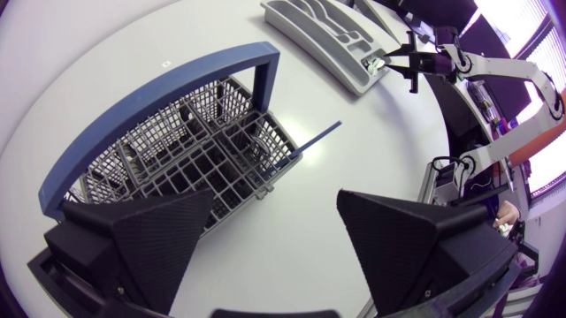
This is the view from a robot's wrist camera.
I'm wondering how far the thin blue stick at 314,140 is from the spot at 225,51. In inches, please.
4.3 inches.
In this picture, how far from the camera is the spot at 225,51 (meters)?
0.117 meters.
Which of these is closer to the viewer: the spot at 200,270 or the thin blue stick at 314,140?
The thin blue stick at 314,140.
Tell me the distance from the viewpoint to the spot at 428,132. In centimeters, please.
47.8 centimeters.
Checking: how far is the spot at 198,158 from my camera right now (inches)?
7.1 inches.
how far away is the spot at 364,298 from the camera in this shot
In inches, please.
10.1 inches.
